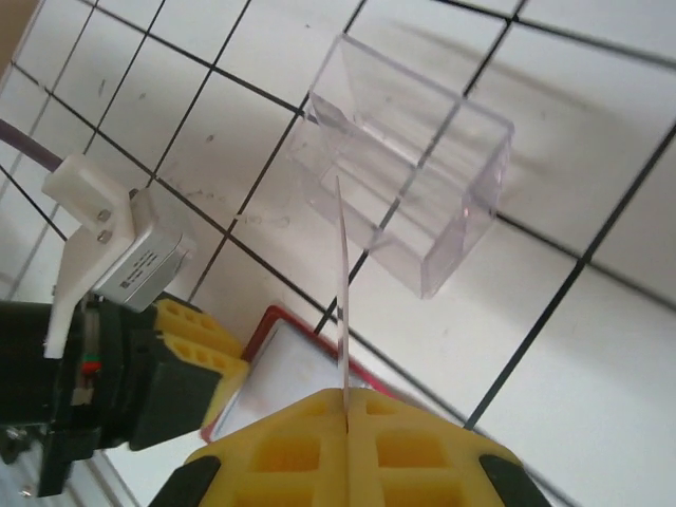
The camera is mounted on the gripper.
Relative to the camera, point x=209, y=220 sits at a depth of 310 mm.
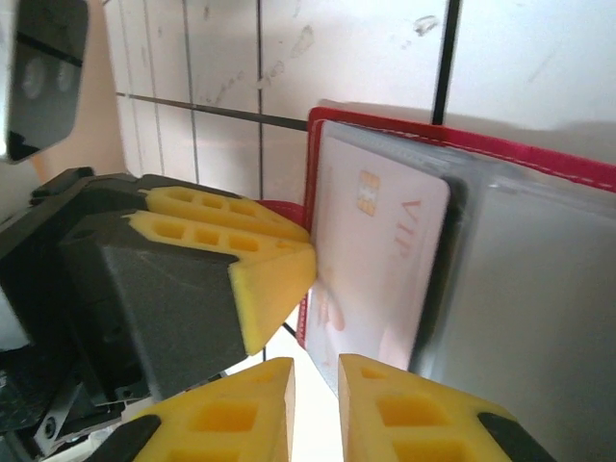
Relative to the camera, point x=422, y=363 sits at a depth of 105 mm.
